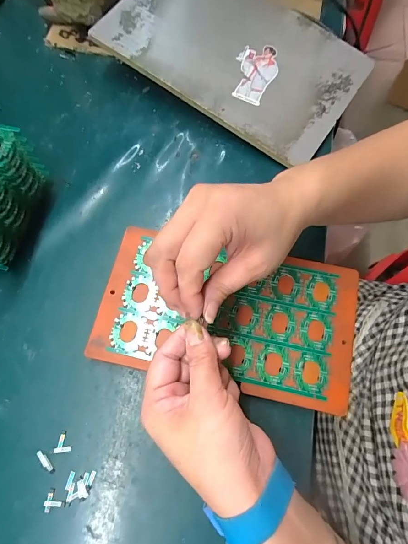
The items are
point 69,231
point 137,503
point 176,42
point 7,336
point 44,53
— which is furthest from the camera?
point 44,53

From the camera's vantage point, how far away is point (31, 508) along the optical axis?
0.252 metres

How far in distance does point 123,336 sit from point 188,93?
0.948 ft

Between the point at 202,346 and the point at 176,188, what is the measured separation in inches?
8.64

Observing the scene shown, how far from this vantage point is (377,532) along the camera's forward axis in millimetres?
254

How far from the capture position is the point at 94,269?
337mm

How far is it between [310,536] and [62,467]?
0.681ft

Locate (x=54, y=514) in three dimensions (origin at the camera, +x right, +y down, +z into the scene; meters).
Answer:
(-0.126, 0.204, 0.248)

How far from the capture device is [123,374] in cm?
29.4

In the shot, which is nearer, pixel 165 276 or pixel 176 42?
pixel 165 276

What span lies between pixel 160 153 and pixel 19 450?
34.4 cm

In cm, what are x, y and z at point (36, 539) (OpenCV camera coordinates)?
(-13.8, 22.1, 24.2)

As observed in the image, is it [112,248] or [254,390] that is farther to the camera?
[112,248]

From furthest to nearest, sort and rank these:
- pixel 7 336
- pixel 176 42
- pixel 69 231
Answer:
pixel 176 42
pixel 69 231
pixel 7 336

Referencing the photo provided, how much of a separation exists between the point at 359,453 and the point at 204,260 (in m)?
0.240

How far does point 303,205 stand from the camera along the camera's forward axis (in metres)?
0.227

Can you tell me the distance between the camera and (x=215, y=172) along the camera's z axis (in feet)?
1.254

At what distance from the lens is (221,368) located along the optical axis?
0.238 m

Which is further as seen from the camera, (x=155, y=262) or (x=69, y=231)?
(x=69, y=231)

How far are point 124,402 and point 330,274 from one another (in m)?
0.233

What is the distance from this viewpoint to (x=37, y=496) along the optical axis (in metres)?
0.255

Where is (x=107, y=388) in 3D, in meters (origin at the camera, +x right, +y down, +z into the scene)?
(-0.091, 0.111, 0.290)

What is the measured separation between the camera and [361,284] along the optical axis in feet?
1.538
